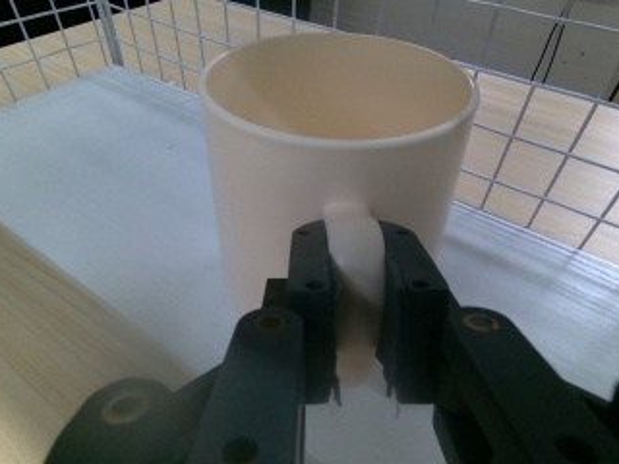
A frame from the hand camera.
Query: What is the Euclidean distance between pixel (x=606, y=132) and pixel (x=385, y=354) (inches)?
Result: 12.9 inches
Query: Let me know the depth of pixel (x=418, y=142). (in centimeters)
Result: 9.2 centimeters
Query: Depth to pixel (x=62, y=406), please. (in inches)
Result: 6.3 inches
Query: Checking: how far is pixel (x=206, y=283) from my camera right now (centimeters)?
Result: 18.4 centimeters
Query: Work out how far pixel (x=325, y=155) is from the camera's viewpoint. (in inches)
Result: 3.5 inches
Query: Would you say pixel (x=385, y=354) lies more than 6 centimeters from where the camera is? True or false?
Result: true
